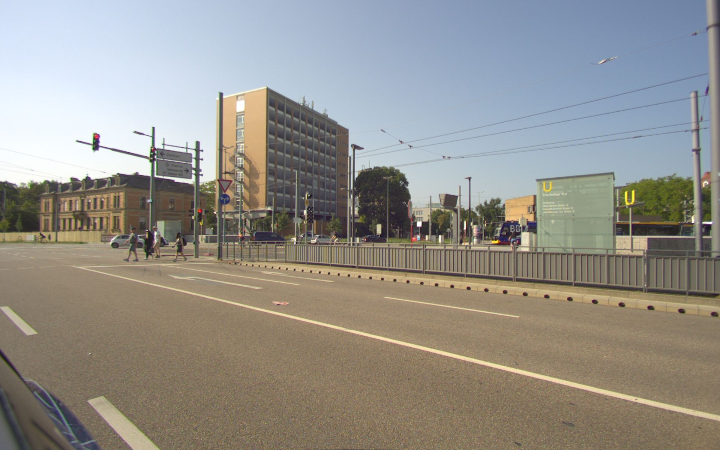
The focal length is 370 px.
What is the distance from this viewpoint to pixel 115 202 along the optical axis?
77.7m

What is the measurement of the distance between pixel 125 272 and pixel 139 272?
1.54ft

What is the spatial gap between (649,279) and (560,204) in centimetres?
1186

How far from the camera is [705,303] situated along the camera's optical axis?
24.9 feet

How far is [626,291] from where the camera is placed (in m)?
8.53

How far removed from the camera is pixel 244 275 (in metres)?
13.4

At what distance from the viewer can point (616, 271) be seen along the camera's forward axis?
28.6 ft

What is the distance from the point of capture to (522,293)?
9.48 m

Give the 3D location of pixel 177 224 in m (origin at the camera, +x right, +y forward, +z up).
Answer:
(-35.86, 75.72, -0.13)

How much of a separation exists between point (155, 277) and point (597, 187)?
19.7m

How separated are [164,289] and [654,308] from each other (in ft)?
36.1

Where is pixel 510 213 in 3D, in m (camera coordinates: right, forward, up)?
(27.62, 65.94, 1.80)

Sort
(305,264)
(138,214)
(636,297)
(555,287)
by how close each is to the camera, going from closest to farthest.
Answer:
1. (636,297)
2. (555,287)
3. (305,264)
4. (138,214)

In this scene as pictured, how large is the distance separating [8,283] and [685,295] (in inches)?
674

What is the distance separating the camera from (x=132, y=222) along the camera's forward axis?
77007mm

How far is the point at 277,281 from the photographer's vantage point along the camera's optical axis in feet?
39.0

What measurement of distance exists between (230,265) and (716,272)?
17.5m

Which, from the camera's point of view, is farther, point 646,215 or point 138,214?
point 138,214

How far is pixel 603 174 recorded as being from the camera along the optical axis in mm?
18214

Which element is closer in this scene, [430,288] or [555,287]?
[555,287]

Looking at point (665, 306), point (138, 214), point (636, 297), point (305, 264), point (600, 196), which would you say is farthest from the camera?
point (138, 214)

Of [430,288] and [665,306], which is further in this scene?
[430,288]

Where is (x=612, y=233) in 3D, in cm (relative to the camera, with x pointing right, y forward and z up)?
(1274, 1850, -48)
